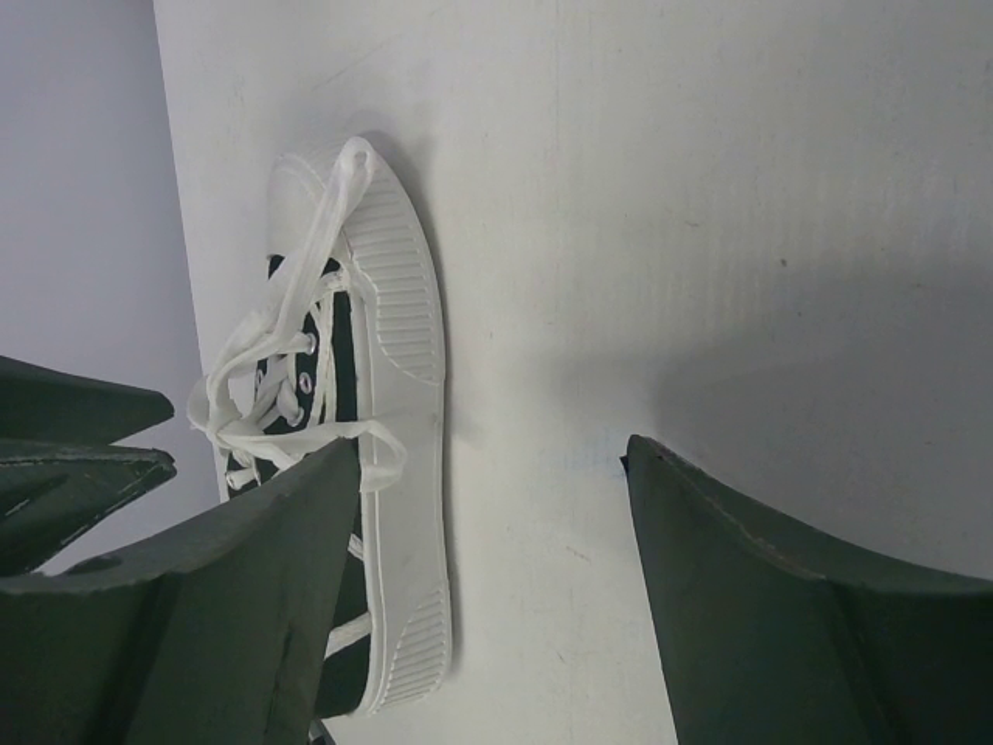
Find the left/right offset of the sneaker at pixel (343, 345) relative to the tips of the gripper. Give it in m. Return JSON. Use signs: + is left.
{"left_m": 0.054}
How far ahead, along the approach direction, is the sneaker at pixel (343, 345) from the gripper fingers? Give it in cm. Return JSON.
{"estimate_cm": 6.6}
